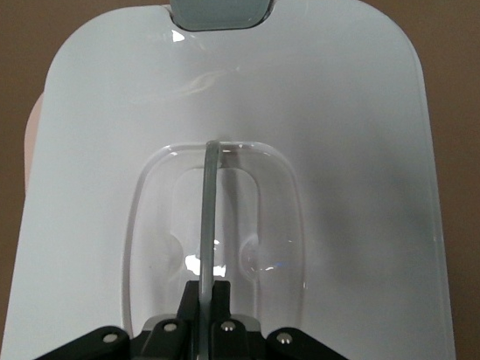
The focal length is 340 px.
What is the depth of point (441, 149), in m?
0.36
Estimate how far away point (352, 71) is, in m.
0.19
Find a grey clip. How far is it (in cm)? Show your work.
Location: (240, 6)
Opposite edges: (172, 11), (269, 4)
Span in pixels = sqrt((269 - 172)^2 + (11 - 4)^2) = 97 px
Actual span: about 5.8 cm
Depth = focal length * actual span / span in pixels = 340 * 5.8 / 97 = 20.3 cm
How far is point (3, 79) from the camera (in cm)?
40.1
